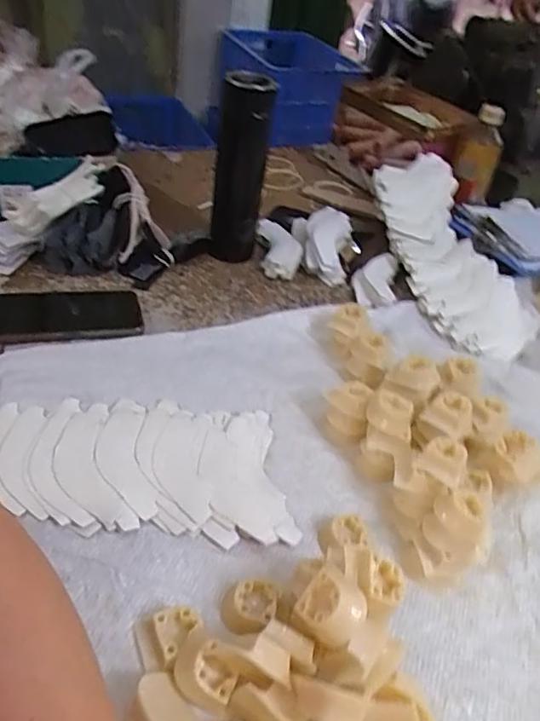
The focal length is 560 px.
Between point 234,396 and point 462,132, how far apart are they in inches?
24.64

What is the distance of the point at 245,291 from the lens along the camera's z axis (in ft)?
2.31

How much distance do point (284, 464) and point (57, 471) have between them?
19.0 centimetres

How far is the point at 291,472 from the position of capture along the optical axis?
0.49 meters

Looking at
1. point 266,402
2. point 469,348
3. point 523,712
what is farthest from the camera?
point 469,348

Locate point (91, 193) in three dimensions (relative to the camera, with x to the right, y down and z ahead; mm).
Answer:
(-225, -210, 703)

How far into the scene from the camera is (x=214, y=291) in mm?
699

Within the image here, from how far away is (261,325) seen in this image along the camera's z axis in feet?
2.10

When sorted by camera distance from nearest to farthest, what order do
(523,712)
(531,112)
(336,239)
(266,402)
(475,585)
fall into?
1. (523,712)
2. (475,585)
3. (266,402)
4. (336,239)
5. (531,112)

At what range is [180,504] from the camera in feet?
1.45

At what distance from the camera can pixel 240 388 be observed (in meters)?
0.56

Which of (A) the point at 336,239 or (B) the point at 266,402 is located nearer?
(B) the point at 266,402

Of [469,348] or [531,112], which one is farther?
[531,112]

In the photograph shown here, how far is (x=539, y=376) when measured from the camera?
61.8 centimetres

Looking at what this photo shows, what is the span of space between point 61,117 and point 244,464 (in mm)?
525

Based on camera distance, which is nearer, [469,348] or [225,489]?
[225,489]

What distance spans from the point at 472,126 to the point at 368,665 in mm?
825

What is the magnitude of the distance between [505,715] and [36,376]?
0.47 meters

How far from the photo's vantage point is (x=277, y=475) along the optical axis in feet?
1.60

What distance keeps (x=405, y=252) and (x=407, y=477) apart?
1.304ft

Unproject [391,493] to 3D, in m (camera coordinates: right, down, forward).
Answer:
(0.105, 0.115, 0.483)

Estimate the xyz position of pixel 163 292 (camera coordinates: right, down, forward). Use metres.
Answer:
(-0.130, -0.082, 0.678)

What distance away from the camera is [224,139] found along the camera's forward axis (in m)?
0.69
